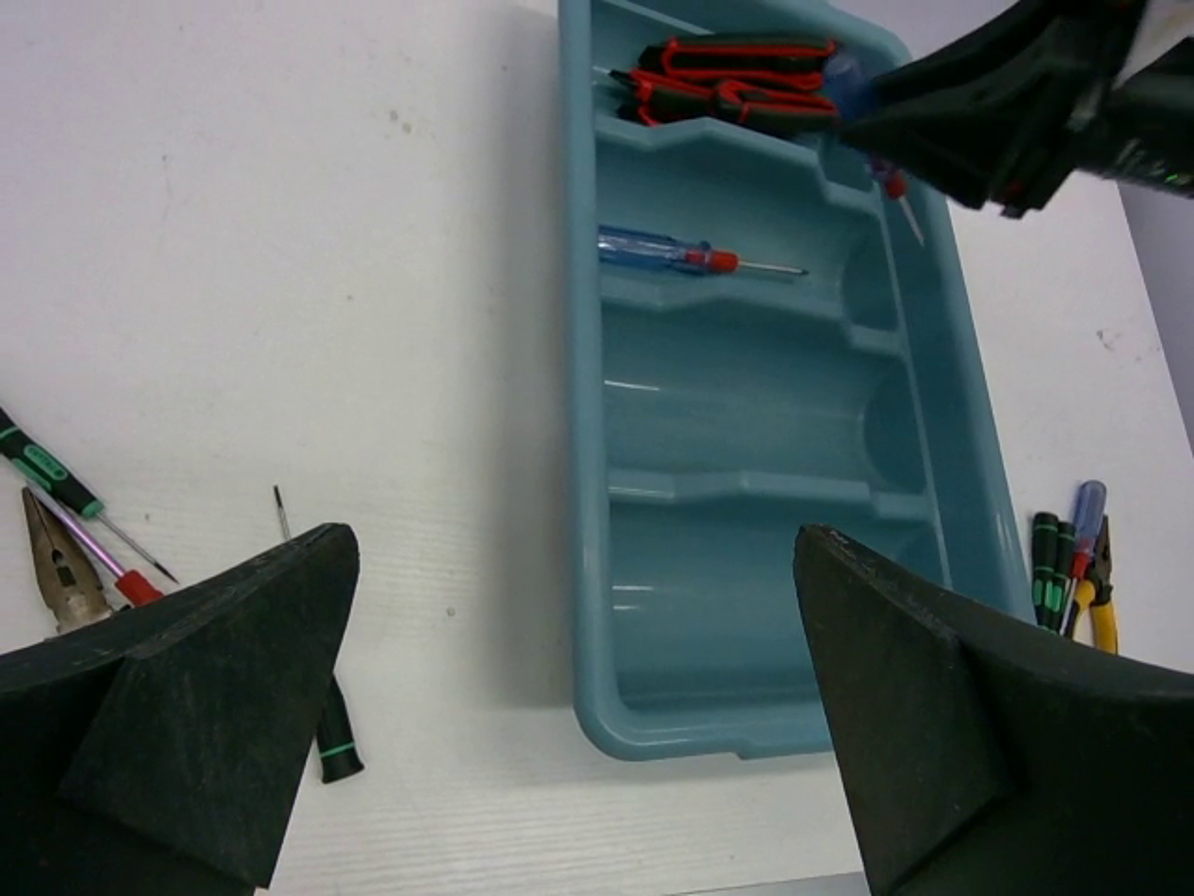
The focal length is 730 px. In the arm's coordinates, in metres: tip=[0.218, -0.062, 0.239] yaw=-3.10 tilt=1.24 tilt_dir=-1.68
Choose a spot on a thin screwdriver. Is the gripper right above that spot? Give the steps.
Thin screwdriver: at (131, 583)
Going straight down, the gripper lands at: (400, 638)
Error right in the image ≈ -0.121 m
Error up in the image ≈ 0.019 m
Image right, in the arm's axes = (cos(yaw), sin(yaw)) = (cos(-3.10), sin(-3.10)) = (-0.999, -0.042)
Image up, in the arm's axes = (-sin(yaw), cos(yaw)) = (0.042, -0.999)
Move = error right × image right + error up × image up = -0.121 × (-0.999, -0.042) + 0.019 × (0.042, -0.999) = (0.122, -0.014) m
New position = tip + move = (0.218, -0.062) + (0.122, -0.014) = (0.340, -0.076) m
Length of the move = √(0.122² + (-0.014)²) = 0.123 m
Lined up (within 0.02 m)? 0.123 ≥ 0.02, so no
